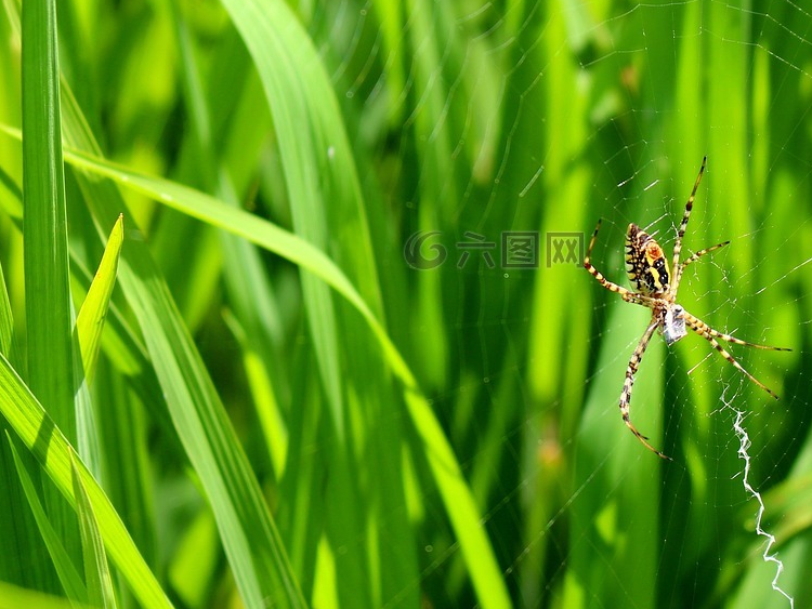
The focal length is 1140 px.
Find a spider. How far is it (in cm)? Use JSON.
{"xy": [664, 301], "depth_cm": 16.2}
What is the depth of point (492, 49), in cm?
14.9
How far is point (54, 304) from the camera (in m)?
0.092
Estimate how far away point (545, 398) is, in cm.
13.6
